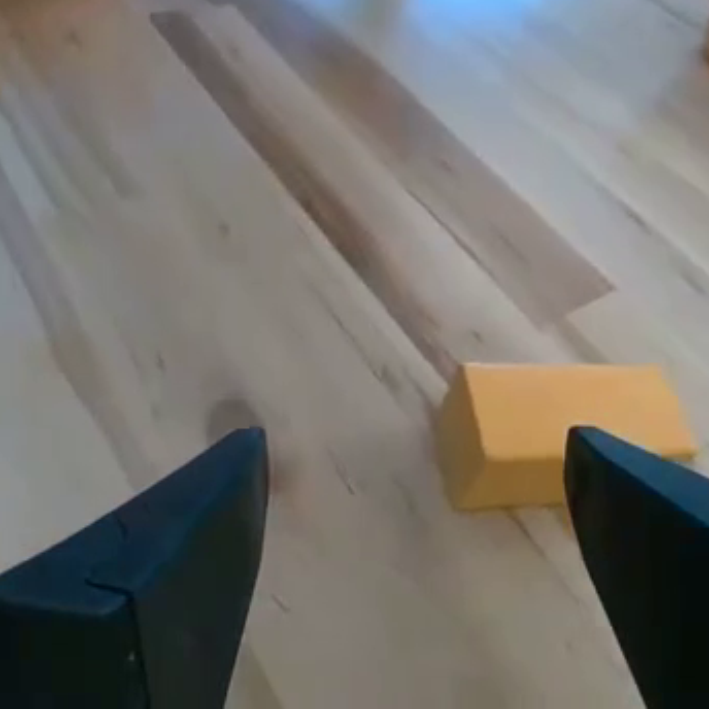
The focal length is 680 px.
Which side edge, left or right, would the block @ 516,402 leave the frame through if it took the longest horizontal path out?
left
Relative to the block @ 516,402, is steering to the left a move away from or toward it?
away from
